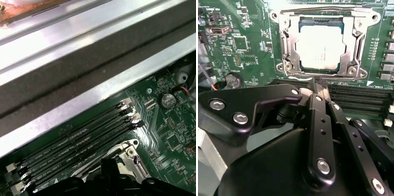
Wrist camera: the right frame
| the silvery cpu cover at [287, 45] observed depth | 168 millimetres. |
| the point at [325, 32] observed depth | 150 millimetres. |
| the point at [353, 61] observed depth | 161 millimetres. |
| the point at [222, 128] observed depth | 70 millimetres. |
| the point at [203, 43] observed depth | 215 millimetres. |
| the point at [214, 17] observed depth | 174 millimetres. |
